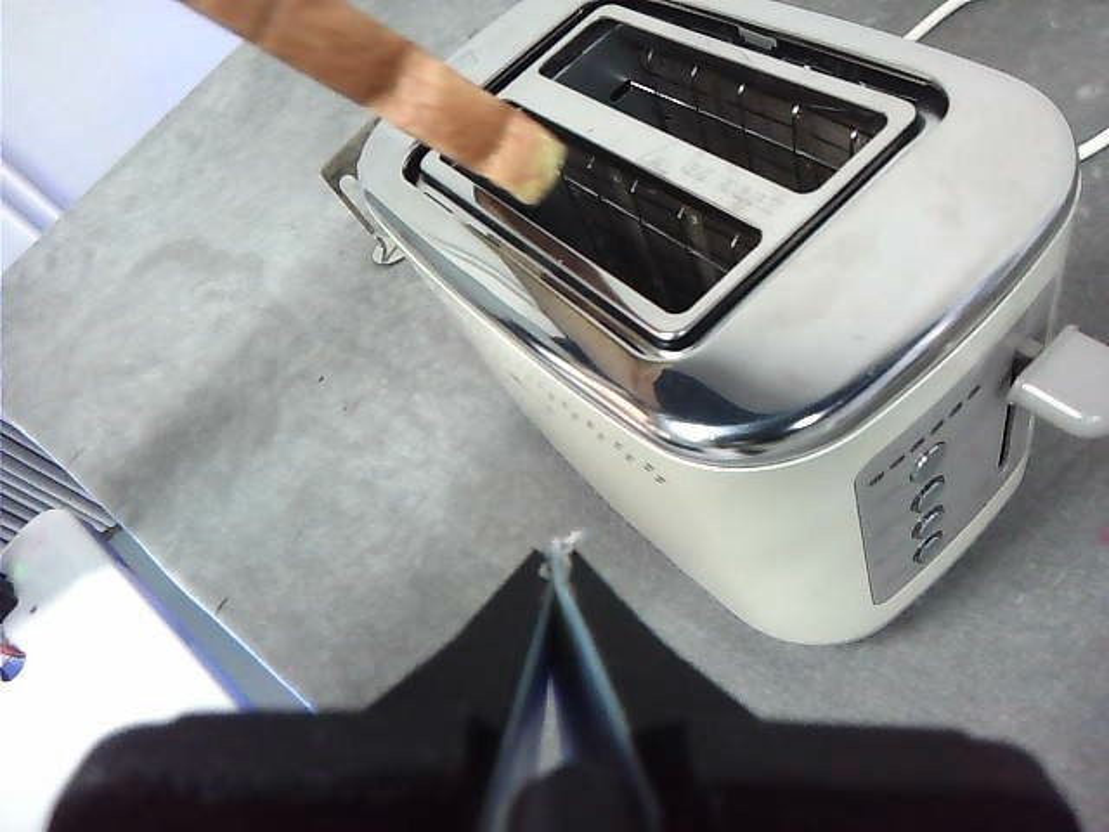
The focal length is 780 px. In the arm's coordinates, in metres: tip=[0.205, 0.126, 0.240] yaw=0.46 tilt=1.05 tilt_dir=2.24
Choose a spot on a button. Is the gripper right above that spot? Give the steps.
Button: at (1064, 380)
Spot straight below the gripper: (756, 817)
Offset right in the image ≈ 0.116 m
Offset up in the image ≈ 0.082 m
Image right, in the arm's axes = (cos(yaw), sin(yaw)) = (cos(0.46), sin(0.46)) = (0.896, 0.444)
Image up, in the arm's axes = (-sin(yaw), cos(yaw)) = (-0.444, 0.896)
Move = offset right × image right + offset up × image up = 0.116 × (0.896, 0.444) + 0.082 × (-0.444, 0.896) = (0.068, 0.125) m
Goal = tip + move = (0.205, 0.126) + (0.068, 0.125) = (0.273, 0.251) m
Distance to move = √(0.068² + 0.125²) = 0.142 m
Lined up (within 0.02 m)? 0.142 ≥ 0.02, so no
